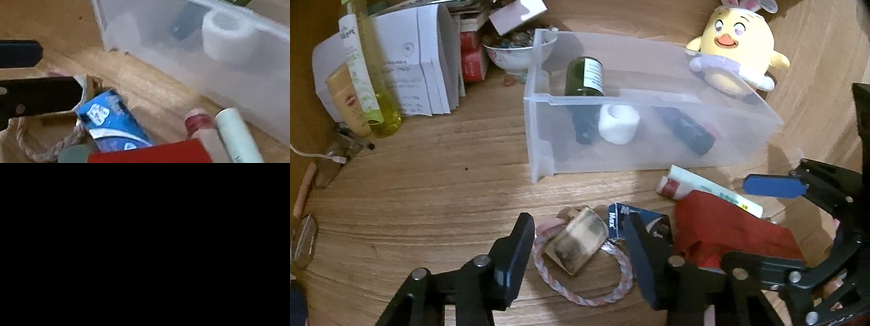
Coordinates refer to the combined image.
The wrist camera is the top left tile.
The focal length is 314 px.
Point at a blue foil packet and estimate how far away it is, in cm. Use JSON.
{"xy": [112, 123], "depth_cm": 17.3}
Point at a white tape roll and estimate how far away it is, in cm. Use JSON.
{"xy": [229, 34], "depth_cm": 14.6}
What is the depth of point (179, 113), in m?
0.20
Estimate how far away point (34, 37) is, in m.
0.26
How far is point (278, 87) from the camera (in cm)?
14.7
